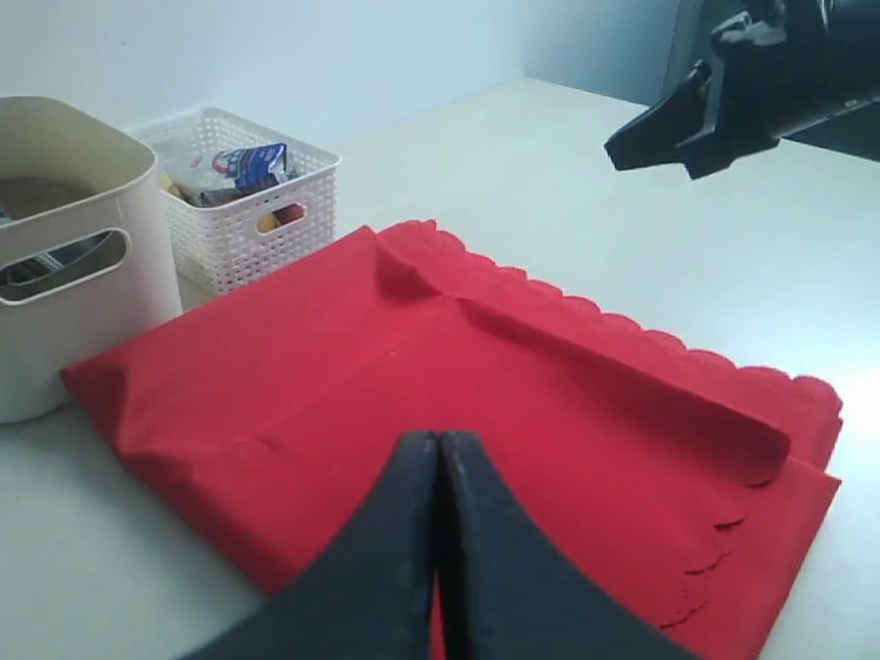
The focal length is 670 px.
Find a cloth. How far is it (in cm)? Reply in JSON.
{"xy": [454, 387], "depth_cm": 46.9}
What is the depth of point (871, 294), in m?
0.582
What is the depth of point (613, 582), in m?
0.350
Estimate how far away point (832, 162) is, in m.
0.815
